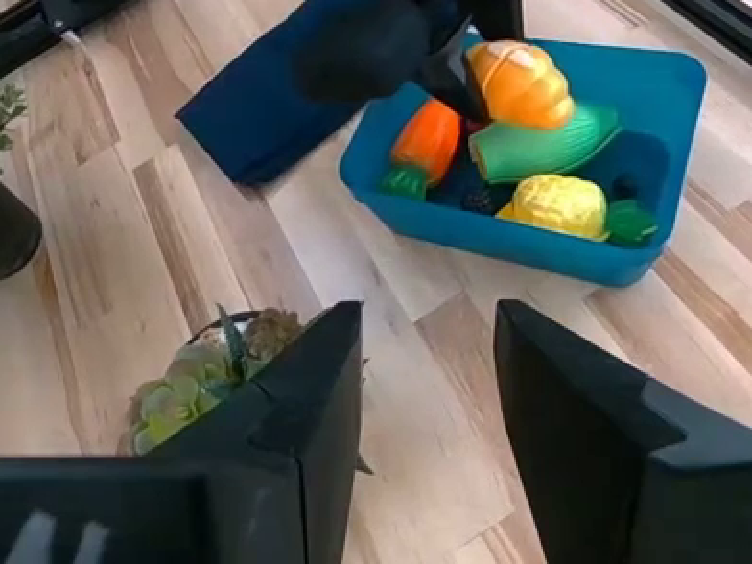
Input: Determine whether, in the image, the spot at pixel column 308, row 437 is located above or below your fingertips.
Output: below
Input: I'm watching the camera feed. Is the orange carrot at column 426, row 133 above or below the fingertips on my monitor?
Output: above
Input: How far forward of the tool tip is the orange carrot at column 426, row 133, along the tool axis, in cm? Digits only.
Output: 30.6
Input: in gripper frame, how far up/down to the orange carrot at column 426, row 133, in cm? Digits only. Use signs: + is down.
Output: 3.4
